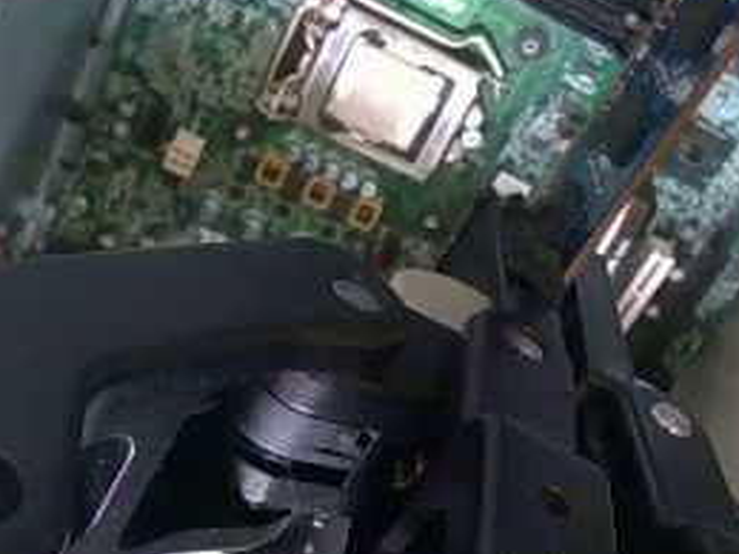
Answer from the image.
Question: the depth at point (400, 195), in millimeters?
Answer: 418 millimeters.

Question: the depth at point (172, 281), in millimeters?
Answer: 99 millimeters.

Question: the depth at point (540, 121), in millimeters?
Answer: 400 millimeters.

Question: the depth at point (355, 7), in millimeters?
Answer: 382 millimeters.

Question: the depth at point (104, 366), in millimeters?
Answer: 86 millimeters.

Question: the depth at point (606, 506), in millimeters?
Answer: 93 millimeters.

